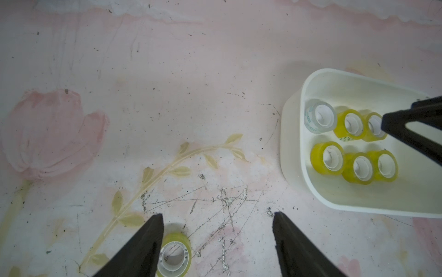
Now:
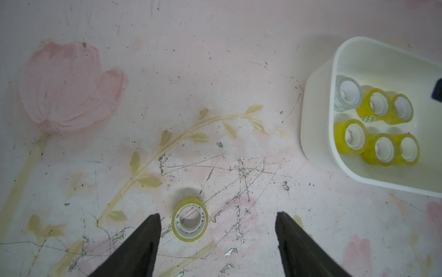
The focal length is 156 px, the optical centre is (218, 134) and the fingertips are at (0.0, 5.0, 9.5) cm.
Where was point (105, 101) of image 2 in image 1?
[87, 144]
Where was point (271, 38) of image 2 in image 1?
[247, 69]
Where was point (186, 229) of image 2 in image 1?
[169, 268]
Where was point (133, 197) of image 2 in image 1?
[116, 238]
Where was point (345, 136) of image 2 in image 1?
[323, 158]
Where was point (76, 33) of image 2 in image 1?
[59, 81]
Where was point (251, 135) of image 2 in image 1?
[233, 164]
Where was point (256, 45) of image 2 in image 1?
[232, 76]
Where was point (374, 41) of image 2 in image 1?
[339, 71]
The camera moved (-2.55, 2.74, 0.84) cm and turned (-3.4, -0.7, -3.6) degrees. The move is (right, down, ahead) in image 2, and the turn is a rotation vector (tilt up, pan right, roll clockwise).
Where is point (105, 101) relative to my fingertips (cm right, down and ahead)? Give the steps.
Match in image 1: (87, 144)
Lens distortion: small, but non-square pixels can throw off triangulation
Estimated depth ≈ 19.1 cm
Right of the camera ≈ -13.9 cm
Down from the camera ≈ -3.8 cm
Offset = (right, down, depth) − fingertips = (-13.9, -3.8, 19.1) − (0.0, 5.0, 9.5) = (-13.9, -8.8, 9.6) cm
Would the fingertips close on that exact spot? no
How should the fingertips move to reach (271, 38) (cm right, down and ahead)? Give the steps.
Match in image 1: (247, 69)
Lens distortion: small, but non-square pixels can throw off triangulation
Estimated depth ≈ 24.2 cm
Right of the camera ≈ 8.3 cm
Down from the camera ≈ -14.0 cm
Offset = (right, down, depth) − fingertips = (8.3, -14.0, 24.2) − (0.0, 5.0, 9.5) = (8.3, -19.0, 14.7) cm
Would the fingertips close on that exact spot? no
